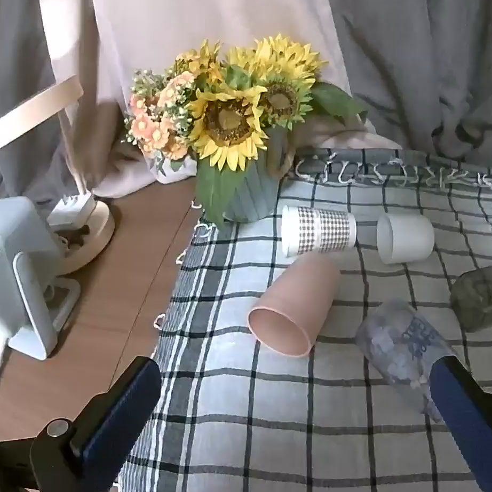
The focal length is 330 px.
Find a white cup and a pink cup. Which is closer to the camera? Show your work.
White cup: at (404, 237), depth ≈ 39.1 cm
Pink cup: at (318, 280), depth ≈ 34.7 cm
Comparison: 34.7 < 39.1
Closer to the camera: pink cup
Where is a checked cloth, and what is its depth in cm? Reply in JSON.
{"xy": [270, 468], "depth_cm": 26.2}
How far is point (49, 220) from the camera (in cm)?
47.7
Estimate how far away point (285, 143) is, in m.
0.440
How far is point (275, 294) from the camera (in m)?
0.318
